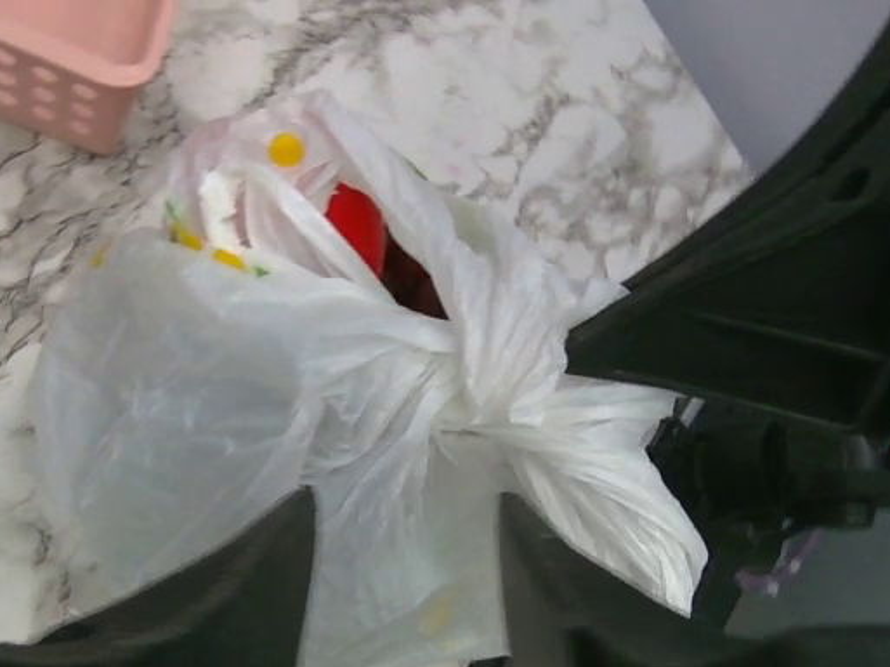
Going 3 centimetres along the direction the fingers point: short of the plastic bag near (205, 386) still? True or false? true
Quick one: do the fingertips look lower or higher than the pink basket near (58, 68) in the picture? lower
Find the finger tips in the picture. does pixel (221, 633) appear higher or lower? lower
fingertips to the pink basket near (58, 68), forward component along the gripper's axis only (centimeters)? 18.0
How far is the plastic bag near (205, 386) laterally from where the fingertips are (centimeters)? 5.9 to the left
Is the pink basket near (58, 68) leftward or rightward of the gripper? left
